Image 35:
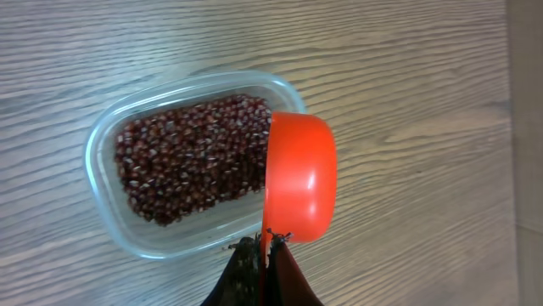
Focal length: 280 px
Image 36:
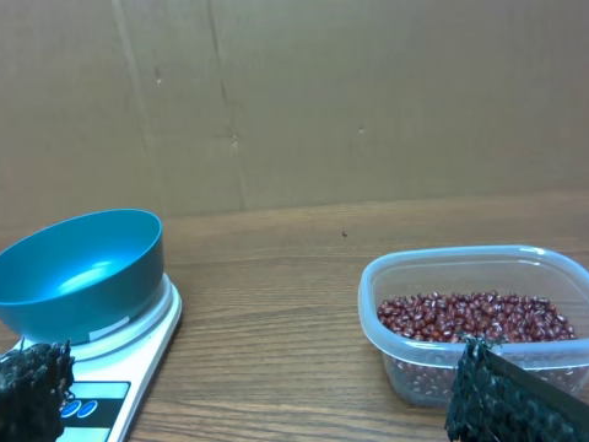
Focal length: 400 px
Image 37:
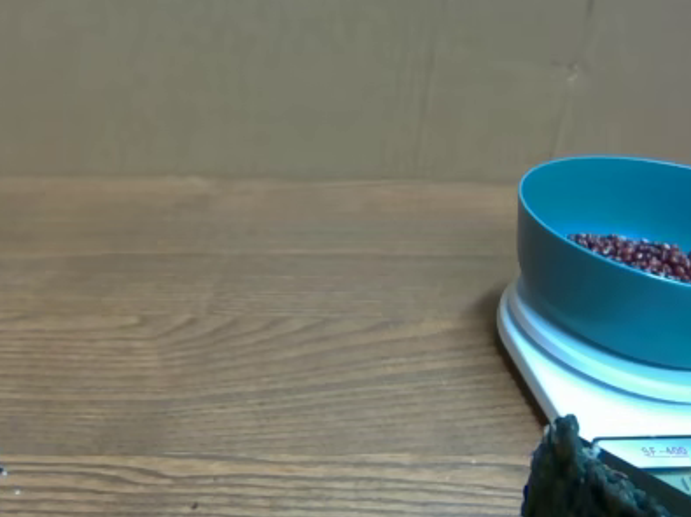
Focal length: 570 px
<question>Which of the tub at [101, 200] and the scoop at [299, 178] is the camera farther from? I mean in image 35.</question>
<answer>The tub</answer>
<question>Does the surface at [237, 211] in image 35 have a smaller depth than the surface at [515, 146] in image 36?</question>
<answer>Yep</answer>
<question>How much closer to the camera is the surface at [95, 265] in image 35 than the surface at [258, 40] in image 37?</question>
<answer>295 millimeters</answer>
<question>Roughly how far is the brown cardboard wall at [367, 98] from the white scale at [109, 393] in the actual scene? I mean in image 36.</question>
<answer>469 millimeters</answer>
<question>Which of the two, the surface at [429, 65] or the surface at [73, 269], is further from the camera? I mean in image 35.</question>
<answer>The surface at [429, 65]</answer>
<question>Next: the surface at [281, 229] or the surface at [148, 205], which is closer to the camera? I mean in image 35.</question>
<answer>The surface at [281, 229]</answer>
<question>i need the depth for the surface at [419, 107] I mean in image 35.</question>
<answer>356 millimeters</answer>
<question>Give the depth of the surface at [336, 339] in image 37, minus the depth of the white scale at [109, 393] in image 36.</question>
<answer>76 millimeters</answer>
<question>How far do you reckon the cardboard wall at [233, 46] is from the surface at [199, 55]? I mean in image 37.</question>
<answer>33 millimeters</answer>
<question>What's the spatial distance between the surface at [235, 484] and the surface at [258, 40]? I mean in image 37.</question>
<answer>413 millimeters</answer>
